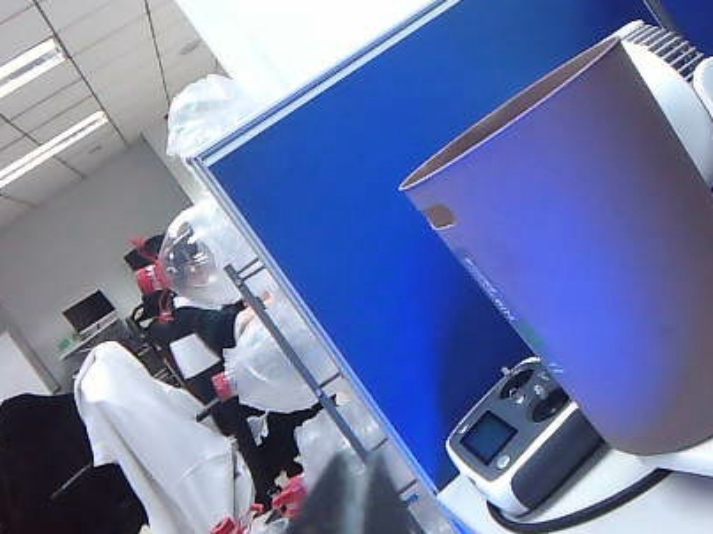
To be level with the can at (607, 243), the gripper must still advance 35.4 centimetres.
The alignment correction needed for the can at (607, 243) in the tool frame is 11.6 centimetres to the right and 24.2 centimetres down.
